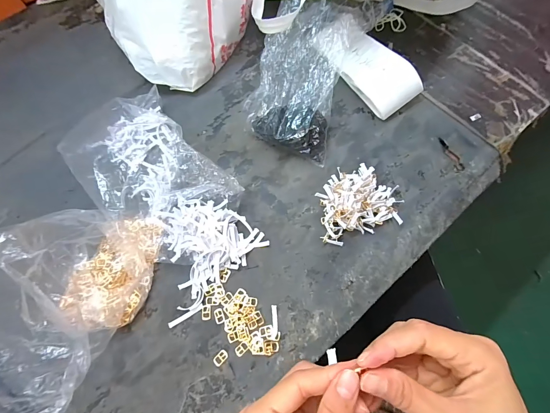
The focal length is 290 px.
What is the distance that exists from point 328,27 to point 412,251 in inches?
14.12

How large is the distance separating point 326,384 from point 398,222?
0.925ft

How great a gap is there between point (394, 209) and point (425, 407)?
0.284 meters

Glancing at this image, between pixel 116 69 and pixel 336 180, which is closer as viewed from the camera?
pixel 336 180

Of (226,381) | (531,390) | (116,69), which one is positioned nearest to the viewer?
(226,381)

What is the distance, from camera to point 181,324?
392mm

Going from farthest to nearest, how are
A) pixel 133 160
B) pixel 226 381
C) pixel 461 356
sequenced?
pixel 133 160 → pixel 226 381 → pixel 461 356

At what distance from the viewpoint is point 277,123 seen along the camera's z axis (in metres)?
0.435

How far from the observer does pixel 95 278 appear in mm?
408

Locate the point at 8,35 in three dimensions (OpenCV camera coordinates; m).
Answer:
(-0.542, -0.347, 0.586)

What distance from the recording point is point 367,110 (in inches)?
18.39

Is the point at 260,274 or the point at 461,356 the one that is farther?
the point at 260,274

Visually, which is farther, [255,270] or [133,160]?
[133,160]

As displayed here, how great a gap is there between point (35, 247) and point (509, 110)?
62.3cm

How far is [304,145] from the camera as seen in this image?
0.428m

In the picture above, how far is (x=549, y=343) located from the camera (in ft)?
3.026

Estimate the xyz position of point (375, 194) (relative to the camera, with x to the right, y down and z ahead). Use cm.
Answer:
(14.6, -1.7, 41.3)

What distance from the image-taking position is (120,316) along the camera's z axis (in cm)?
37.9

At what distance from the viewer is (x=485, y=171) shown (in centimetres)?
41.7

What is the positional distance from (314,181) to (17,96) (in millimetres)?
583

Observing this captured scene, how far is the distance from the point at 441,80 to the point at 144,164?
0.503 m

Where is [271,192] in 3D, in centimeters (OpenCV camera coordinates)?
(-0.5, -2.2, 44.5)

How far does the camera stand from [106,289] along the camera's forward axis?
0.399 metres
